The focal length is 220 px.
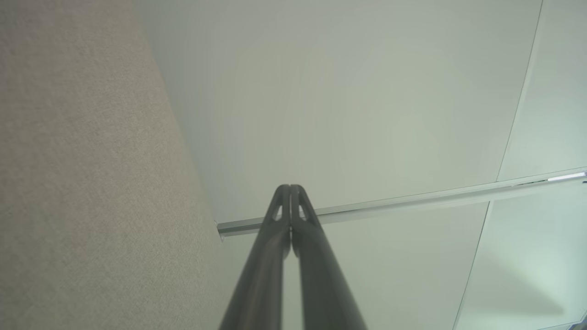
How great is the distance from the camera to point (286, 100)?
0.63 m

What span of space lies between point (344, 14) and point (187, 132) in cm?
52.1

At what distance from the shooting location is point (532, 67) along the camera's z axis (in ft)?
1.92

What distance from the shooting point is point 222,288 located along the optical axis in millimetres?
421

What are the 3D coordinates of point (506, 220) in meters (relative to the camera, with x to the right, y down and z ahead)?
(0.836, 0.182, 0.852)

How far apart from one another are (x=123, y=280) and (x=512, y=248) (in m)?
1.33

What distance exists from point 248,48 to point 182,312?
22.68 inches

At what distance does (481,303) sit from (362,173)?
3.393 ft

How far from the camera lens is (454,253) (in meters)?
0.93

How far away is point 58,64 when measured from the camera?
17.4 centimetres

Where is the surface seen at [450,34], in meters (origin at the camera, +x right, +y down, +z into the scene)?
(0.393, -0.355, 0.547)

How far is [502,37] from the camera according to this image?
0.55 meters

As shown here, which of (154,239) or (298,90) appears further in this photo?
(298,90)

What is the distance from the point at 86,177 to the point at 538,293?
174.6cm

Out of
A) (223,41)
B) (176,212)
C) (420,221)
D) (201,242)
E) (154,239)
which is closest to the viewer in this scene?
(154,239)

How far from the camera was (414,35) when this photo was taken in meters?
0.55

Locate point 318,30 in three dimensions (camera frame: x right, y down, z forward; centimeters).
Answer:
(6.1, -36.2, 55.4)

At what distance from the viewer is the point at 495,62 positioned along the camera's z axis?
0.58m

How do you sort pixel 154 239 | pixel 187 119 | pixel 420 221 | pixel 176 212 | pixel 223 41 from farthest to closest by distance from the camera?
pixel 420 221, pixel 187 119, pixel 223 41, pixel 176 212, pixel 154 239

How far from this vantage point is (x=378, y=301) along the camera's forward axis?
3.388 feet

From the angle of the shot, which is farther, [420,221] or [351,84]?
[420,221]

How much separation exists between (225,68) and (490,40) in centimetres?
69.2

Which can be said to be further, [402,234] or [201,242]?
[402,234]
